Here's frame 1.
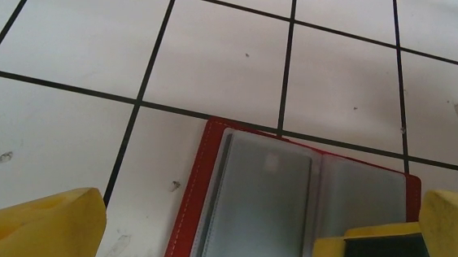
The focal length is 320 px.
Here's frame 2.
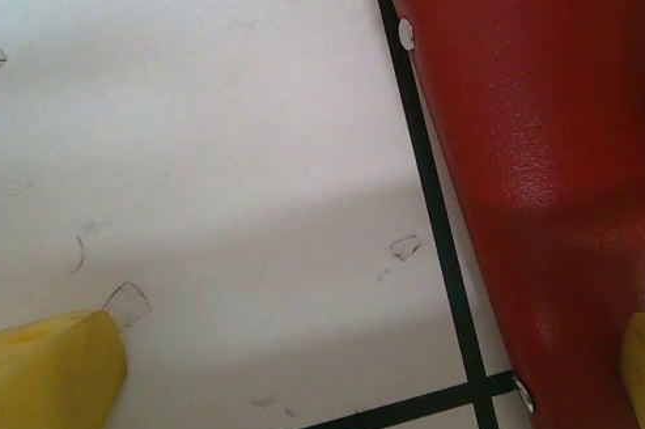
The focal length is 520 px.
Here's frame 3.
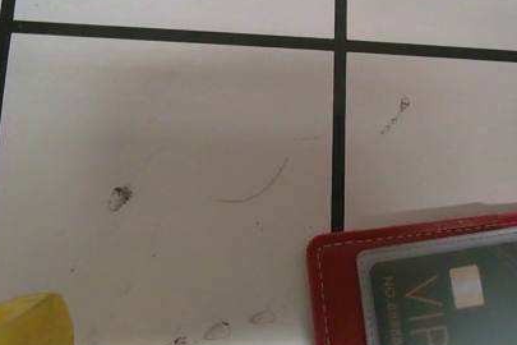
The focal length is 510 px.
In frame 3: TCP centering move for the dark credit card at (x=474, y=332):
4cm right and 4cm down.
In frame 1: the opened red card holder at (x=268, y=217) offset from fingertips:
0cm right, 9cm down and 7cm forward.
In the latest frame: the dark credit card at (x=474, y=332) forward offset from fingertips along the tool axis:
3cm.
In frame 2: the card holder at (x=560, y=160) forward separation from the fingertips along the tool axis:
2cm.
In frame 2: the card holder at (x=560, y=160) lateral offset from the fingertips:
4cm right.
